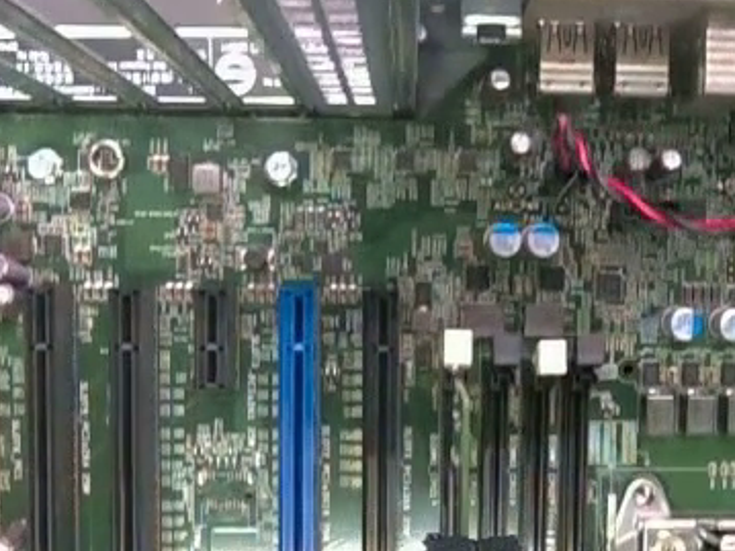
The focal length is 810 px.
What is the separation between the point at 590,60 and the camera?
7.36 inches

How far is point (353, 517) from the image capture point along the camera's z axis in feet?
0.675

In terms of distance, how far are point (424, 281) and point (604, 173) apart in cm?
5.3

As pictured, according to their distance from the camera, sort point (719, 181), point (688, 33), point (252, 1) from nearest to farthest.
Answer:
1. point (252, 1)
2. point (688, 33)
3. point (719, 181)

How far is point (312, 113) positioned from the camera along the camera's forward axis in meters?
0.202

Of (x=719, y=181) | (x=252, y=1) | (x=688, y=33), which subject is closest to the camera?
(x=252, y=1)

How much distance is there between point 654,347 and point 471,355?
0.156 feet

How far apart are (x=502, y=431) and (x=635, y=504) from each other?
4.0 centimetres

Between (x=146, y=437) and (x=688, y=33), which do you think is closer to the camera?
(x=688, y=33)

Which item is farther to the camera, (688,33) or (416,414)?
(416,414)

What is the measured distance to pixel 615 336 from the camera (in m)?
0.202

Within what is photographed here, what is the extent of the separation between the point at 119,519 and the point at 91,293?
0.057 m

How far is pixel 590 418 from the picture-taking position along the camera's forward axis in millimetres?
203

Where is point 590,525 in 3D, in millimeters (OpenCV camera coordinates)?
(58, 65, 201)

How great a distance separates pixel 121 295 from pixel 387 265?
0.213 feet

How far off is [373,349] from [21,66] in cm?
9.8

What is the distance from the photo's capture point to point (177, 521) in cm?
20.8

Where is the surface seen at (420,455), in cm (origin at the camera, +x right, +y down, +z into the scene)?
(1.4, 4.6, 20.5)

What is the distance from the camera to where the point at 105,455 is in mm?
209

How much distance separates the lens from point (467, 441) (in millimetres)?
203

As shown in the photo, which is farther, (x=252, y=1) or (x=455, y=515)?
(x=455, y=515)

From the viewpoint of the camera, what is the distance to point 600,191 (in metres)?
0.202

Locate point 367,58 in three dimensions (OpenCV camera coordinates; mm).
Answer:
(0, -40, 151)
